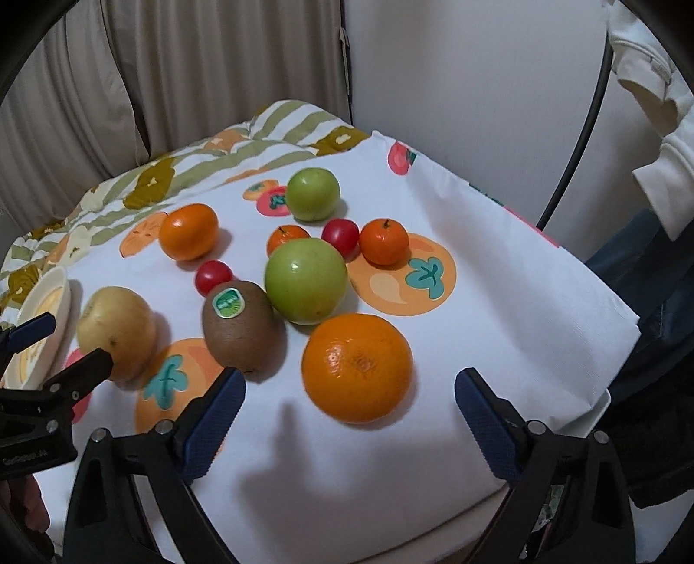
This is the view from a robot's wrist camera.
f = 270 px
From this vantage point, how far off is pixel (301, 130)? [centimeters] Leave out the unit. 82.4
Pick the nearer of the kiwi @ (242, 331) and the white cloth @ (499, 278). kiwi
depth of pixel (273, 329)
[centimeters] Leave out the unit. 15.9
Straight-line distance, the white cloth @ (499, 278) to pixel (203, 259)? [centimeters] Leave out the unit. 25.4
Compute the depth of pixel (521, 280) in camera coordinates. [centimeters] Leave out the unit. 15.0
